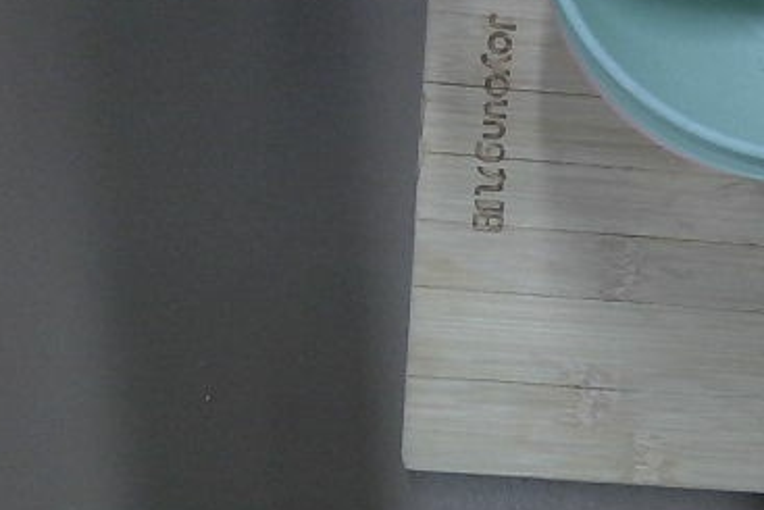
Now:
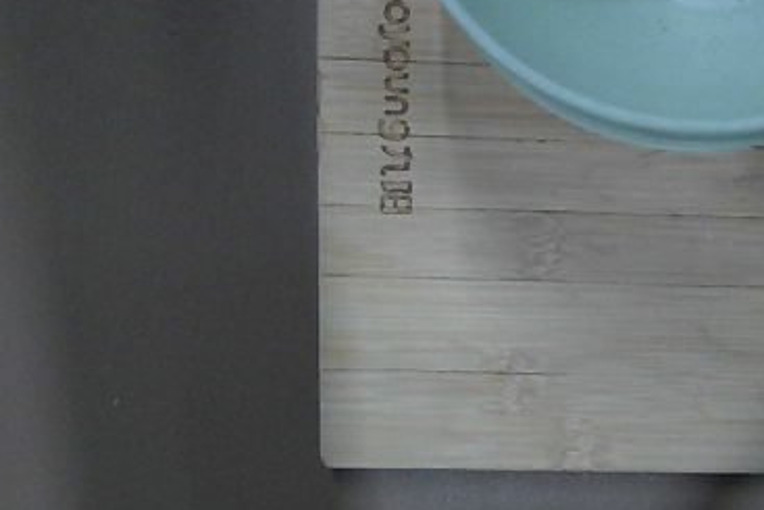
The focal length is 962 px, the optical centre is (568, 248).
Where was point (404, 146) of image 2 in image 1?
[499, 168]
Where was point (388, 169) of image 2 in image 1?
[482, 189]
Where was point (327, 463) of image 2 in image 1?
[407, 464]
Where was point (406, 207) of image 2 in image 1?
[497, 225]
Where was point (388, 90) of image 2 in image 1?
[487, 115]
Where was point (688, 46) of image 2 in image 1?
out of view
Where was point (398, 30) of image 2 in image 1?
[500, 59]
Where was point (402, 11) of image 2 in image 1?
[505, 42]
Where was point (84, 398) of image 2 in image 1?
[178, 393]
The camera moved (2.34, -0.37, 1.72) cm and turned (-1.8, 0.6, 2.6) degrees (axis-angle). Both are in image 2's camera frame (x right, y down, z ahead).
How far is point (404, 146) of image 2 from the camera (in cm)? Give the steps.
Same point in image 1: (499, 168)
Lens distortion: small
Without the rotation = (499, 168) rotated by (1.8, -0.6, -2.6) degrees = (484, 141)
Disparity in x = 484 - 404 = 80 px
Pixels from centre = 484 - 568 = -84 px
Depth = (focal length * move right - pixels from centre * move ahead) / disparity = (962 * 2.34 - (-84) * 1.72) / 80 = (2251.08 - (-144.48)) / 80 = 2395.56 / 80 = 29.9 cm
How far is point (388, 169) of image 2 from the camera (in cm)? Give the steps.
Same point in image 1: (482, 189)
Lens distortion: small
Without the rotation = (482, 189) rotated by (1.8, -0.6, -2.6) degrees = (468, 163)
Disparity in x = 468 - 388 = 80 px
Pixels from centre = 468 - 568 = -100 px
Depth = (focal length * move right - pixels from centre * move ahead) / disparity = (962 * 2.34 - (-100) * 1.72) / 80 = (2251.08 - (-172)) / 80 = 2423.08 / 80 = 30.3 cm
